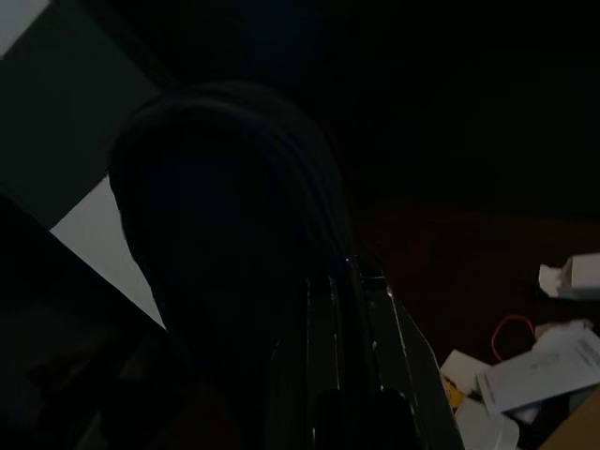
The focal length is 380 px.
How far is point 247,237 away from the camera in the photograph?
0.111 m

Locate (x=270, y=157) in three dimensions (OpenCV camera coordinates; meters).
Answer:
(-0.008, -0.016, 0.091)

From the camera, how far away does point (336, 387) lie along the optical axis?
0.066 meters

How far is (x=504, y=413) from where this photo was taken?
0.318 m

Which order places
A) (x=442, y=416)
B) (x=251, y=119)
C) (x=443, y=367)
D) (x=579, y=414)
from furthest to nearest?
(x=443, y=367) > (x=579, y=414) > (x=251, y=119) > (x=442, y=416)

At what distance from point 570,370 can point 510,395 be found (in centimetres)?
5.1

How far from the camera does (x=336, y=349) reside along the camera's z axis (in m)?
0.073

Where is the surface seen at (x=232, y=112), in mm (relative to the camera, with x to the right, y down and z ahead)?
(-17, -28, 93)

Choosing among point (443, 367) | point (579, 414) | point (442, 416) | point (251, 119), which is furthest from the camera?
point (443, 367)

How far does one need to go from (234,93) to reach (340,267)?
5.2 centimetres

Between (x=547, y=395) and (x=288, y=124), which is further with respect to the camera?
(x=547, y=395)

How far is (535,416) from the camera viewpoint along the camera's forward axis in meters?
0.302

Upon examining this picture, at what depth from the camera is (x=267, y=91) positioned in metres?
0.102

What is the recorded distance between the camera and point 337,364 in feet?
0.228

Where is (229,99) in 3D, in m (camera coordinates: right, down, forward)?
(-0.019, -0.032, 0.096)

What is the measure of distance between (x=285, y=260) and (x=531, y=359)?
0.331 metres

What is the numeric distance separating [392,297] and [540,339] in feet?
1.117

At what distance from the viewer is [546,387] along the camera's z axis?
307mm

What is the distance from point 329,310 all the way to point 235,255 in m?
0.045

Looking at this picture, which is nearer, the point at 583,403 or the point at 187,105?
the point at 187,105

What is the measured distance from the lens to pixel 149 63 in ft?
2.710

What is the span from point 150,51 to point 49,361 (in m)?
0.730

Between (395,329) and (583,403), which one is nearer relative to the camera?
(395,329)
